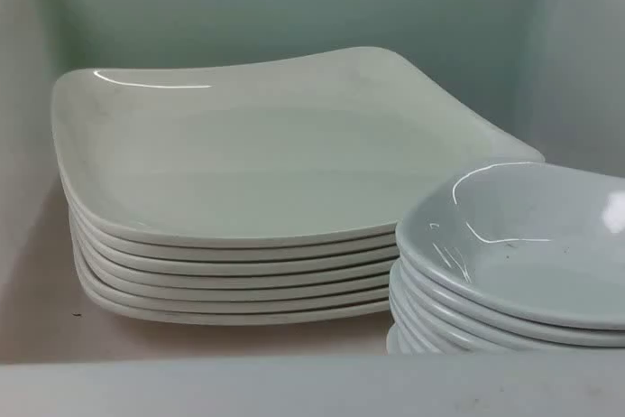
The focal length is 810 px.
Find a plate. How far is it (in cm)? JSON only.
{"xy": [279, 153], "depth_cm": 45.8}
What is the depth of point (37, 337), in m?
0.40
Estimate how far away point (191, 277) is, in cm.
35.4
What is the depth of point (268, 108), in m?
0.50
